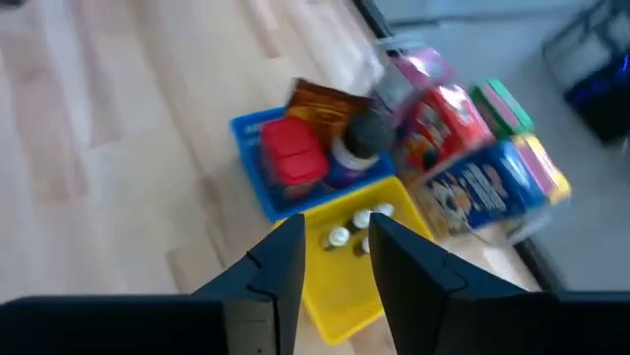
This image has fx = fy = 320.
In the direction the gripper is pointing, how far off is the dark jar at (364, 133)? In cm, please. 19.1 centimeters.
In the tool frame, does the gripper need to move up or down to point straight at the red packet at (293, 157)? Down.
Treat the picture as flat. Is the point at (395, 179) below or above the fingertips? Above.
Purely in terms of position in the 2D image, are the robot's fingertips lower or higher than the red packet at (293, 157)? Lower.
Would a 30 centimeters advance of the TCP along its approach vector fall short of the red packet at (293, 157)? No.
